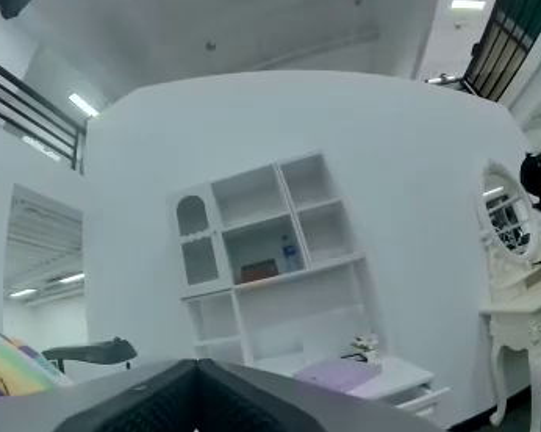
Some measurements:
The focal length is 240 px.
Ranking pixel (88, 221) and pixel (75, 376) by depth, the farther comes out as pixel (88, 221).
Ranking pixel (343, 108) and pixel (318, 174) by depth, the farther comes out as pixel (343, 108).
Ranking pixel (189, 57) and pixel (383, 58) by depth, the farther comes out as pixel (383, 58).
